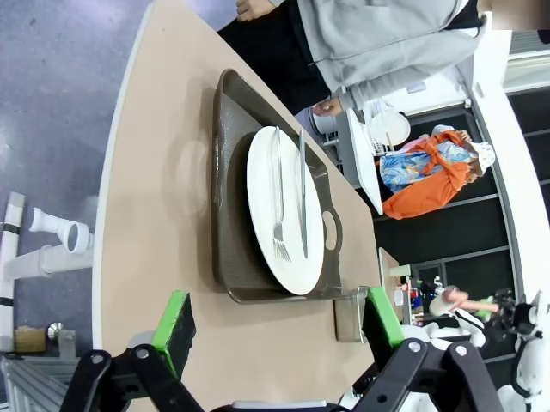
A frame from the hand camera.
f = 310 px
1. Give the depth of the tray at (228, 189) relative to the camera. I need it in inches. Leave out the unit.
14.1
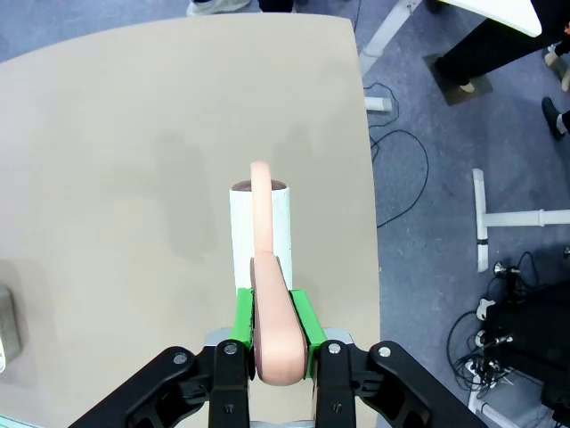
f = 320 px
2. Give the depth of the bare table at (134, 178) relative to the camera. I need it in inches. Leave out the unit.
14.3
